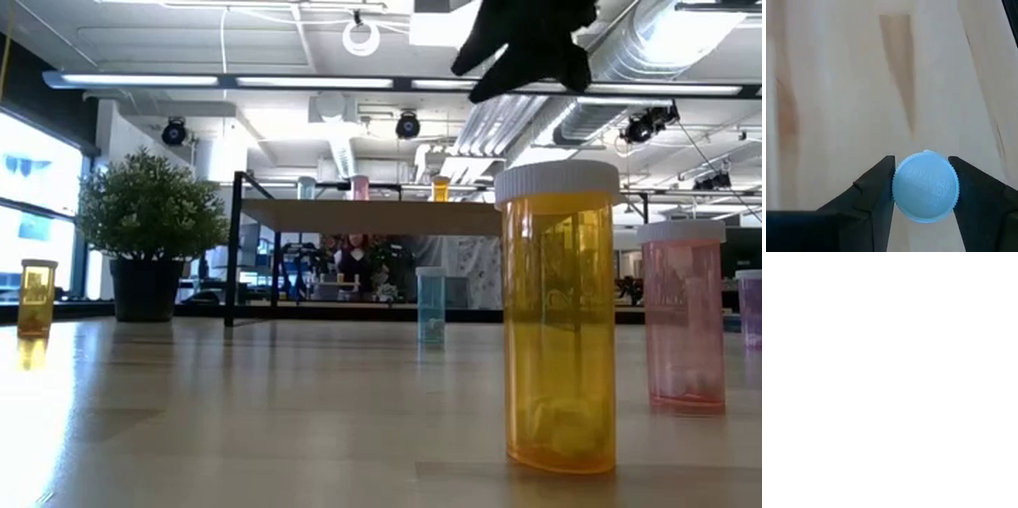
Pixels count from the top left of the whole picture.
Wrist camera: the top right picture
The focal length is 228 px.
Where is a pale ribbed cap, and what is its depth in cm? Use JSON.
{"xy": [924, 187], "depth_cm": 8.5}
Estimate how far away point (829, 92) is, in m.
0.19
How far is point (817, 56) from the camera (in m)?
0.20
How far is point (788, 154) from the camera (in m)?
0.17
